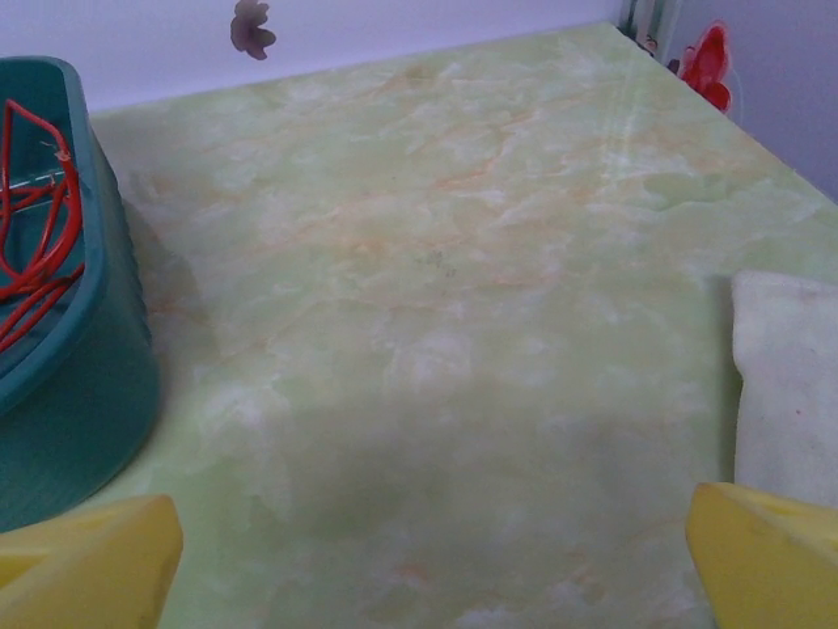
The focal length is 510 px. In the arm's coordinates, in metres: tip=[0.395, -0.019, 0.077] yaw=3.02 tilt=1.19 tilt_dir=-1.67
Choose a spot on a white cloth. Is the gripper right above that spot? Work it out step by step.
White cloth: at (783, 315)
Going straight down, the gripper lands at: (450, 607)
Offset right in the picture ≈ 0.124 m
Offset up in the picture ≈ 0.085 m
Picture right, in the arm's axes = (cos(yaw), sin(yaw)) = (cos(3.02), sin(3.02)) = (-0.993, 0.121)
Picture up, in the arm's axes = (-sin(yaw), cos(yaw)) = (-0.121, -0.993)
Move = offset right · picture right + offset up · picture up = 0.124 · (-0.993, 0.121) + 0.085 · (-0.121, -0.993) = (-0.133, -0.069) m
New position = tip + move = (0.395, -0.019) + (-0.133, -0.069) = (0.262, -0.088) m
Length of the move = √((-0.133)² + (-0.069)²) = 0.150 m
Lined up (within 0.02 m)? 0.150 ≥ 0.02, so no
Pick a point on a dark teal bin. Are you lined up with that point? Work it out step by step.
Dark teal bin: at (80, 387)
Going straight down, the gripper lands at: (450, 607)
Offset right in the picture ≈ -0.098 m
Offset up in the picture ≈ 0.046 m
Picture right, in the arm's axes = (cos(yaw), sin(yaw)) = (cos(3.02), sin(3.02)) = (-0.993, 0.121)
Picture up, in the arm's axes = (-sin(yaw), cos(yaw)) = (-0.121, -0.993)
Move = offset right · picture right + offset up · picture up = -0.098 · (-0.993, 0.121) + 0.046 · (-0.121, -0.993) = (0.092, -0.058) m
New position = tip + move = (0.395, -0.019) + (0.092, -0.058) = (0.487, -0.077) m
Length of the move = √(0.092² + (-0.058)²) = 0.109 m
Lined up (within 0.02 m)? 0.109 ≥ 0.02, so no
